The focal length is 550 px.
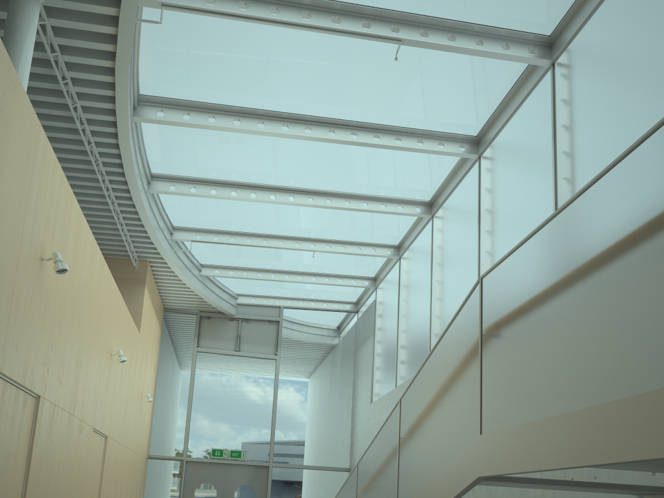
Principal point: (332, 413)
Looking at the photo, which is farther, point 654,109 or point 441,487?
point 654,109

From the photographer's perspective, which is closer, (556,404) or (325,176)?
(556,404)

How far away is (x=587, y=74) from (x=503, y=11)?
108cm

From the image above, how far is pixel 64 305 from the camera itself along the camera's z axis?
545 centimetres

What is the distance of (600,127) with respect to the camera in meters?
4.95

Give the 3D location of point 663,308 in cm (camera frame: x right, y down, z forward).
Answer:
(118, -38, 197)

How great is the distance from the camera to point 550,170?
570 cm

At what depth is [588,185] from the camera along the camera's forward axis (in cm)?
244

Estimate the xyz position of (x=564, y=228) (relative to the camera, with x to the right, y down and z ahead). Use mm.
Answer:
(1101, -878, 2609)

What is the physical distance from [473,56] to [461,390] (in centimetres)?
449

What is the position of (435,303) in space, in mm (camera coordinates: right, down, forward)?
(1628, -1733, 8672)

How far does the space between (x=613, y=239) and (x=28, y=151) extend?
422 centimetres

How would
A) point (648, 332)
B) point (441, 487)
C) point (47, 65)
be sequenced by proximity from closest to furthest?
point (648, 332)
point (441, 487)
point (47, 65)

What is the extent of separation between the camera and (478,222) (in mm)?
7324

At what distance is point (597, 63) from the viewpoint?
507 cm

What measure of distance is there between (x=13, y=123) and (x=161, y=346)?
924 cm

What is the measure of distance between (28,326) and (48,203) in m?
1.12

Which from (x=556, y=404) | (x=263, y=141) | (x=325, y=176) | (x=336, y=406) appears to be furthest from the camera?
(x=336, y=406)

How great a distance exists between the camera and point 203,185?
332 inches

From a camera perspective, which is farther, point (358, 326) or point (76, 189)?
point (358, 326)

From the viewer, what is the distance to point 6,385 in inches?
168

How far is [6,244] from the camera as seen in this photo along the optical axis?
3990mm

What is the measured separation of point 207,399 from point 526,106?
29.6 ft
